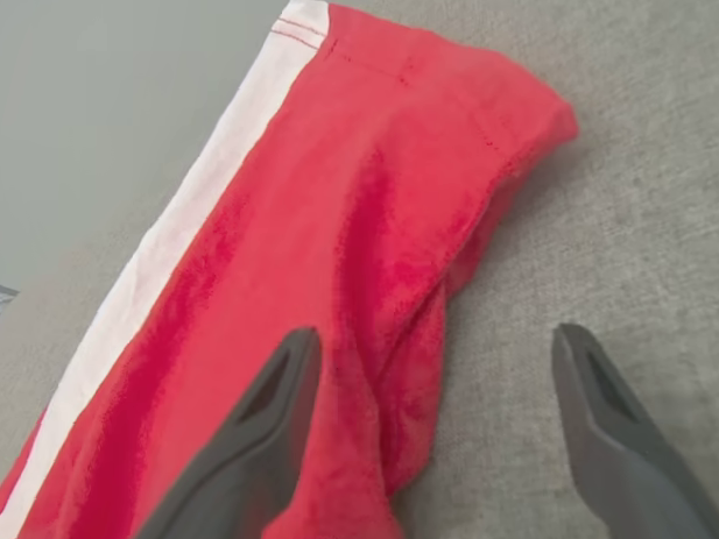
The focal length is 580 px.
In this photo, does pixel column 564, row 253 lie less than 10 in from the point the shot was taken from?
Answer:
Yes.
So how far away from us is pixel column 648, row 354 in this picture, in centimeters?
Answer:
9.2 cm.
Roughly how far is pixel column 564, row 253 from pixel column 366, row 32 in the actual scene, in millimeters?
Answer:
118 mm.
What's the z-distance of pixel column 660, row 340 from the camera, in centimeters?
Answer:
9.1 cm.
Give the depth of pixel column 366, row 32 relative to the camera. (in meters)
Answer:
0.194 m.
